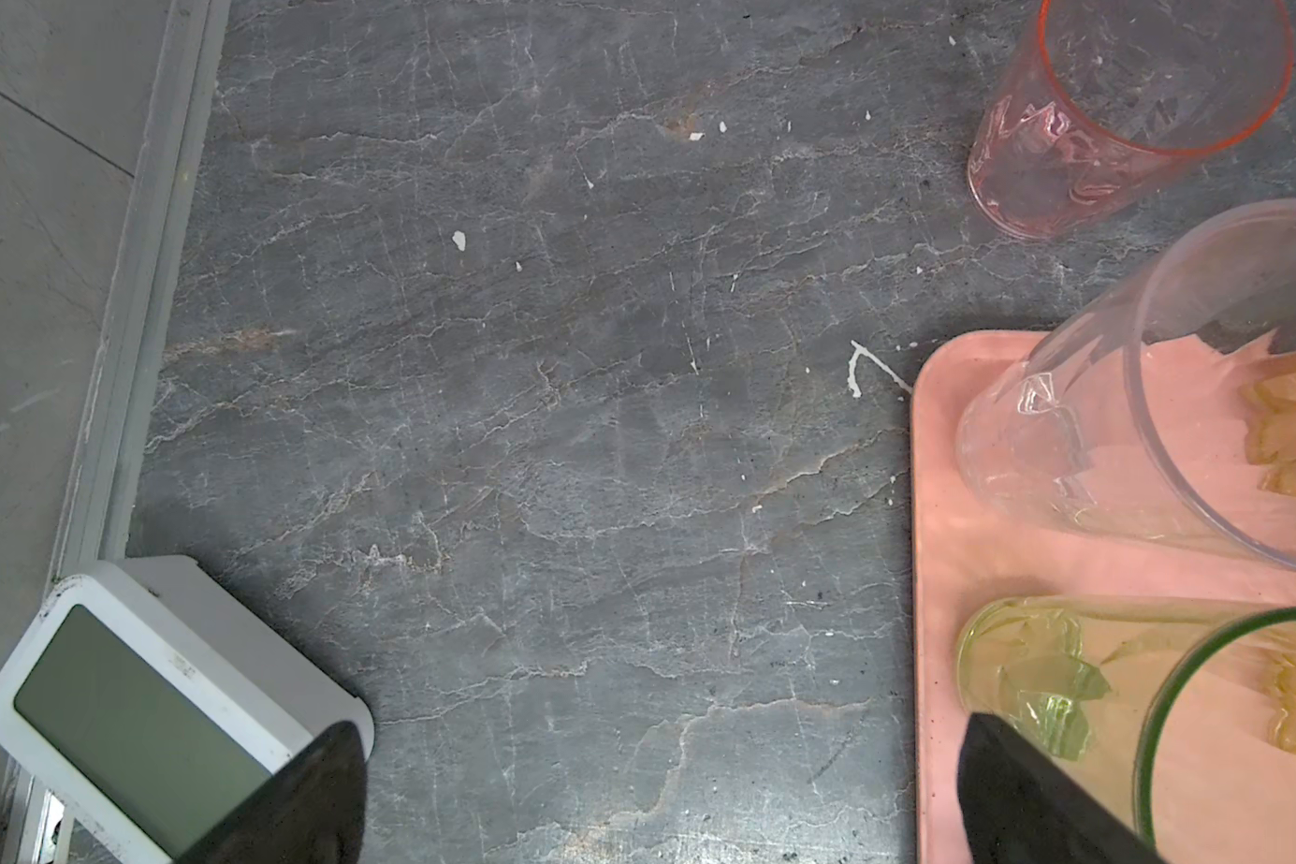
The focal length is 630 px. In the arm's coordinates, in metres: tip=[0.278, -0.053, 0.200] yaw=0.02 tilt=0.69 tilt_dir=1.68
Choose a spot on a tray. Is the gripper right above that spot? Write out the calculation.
Tray: pixel (986, 555)
Where the gripper would land: (690, 628)
Error right in the image ≈ 0.129 m
Error up in the image ≈ 0.028 m
Image right, in the arm's axes = (cos(yaw), sin(yaw)) = (cos(0.02), sin(0.02)) = (1.000, 0.020)
Image up, in the arm's axes = (-sin(yaw), cos(yaw)) = (-0.020, 1.000)
Move = error right × image right + error up × image up = 0.129 × (1.000, 0.020) + 0.028 × (-0.020, 1.000) = (0.128, 0.031) m
Goal = tip + move = (0.278, -0.053) + (0.128, 0.031) = (0.406, -0.022) m
Length of the move = √(0.128² + 0.031²) = 0.132 m
Lined up (within 0.02 m)? 0.132 ≥ 0.02, so no
